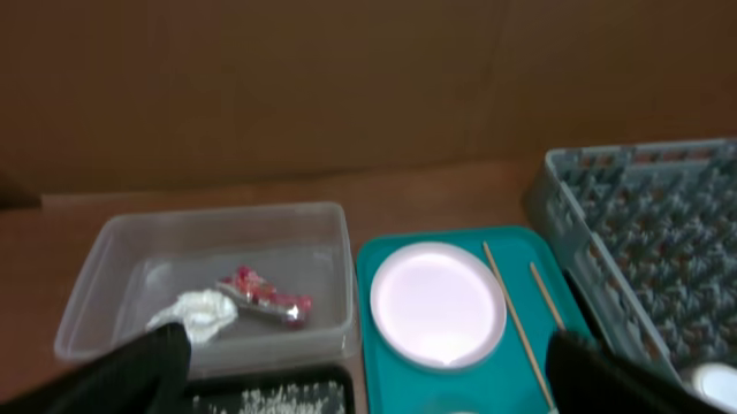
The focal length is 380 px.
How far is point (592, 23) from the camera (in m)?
0.547
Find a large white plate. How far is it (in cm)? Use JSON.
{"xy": [439, 306], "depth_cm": 52.6}
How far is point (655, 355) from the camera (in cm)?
40.6
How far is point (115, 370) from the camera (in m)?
0.068
